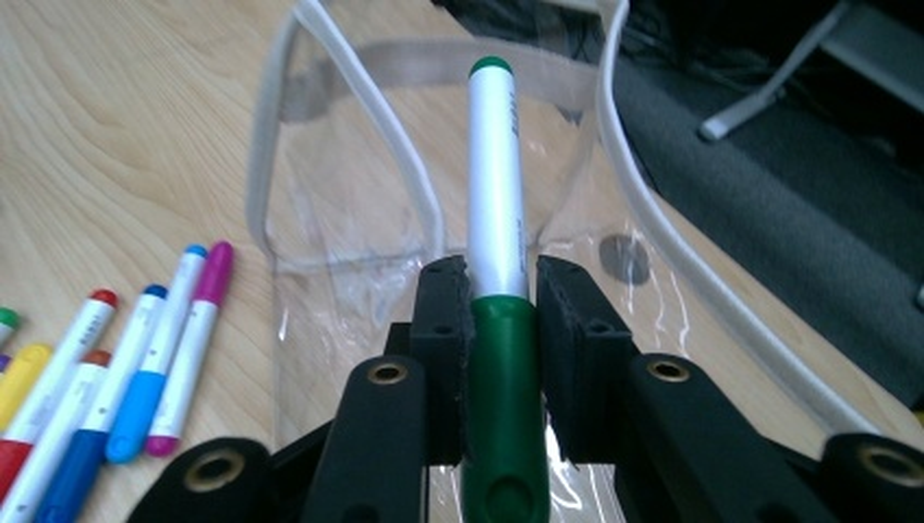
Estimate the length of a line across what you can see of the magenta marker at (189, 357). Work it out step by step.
Real size: about 13.1 cm
Edges: (158, 454), (227, 243)
Apparent size = sqrt((227 - 158)^2 + (454 - 243)^2) = 222 px
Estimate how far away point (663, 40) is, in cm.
170.0
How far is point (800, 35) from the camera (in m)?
1.572
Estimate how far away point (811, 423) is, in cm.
34.1
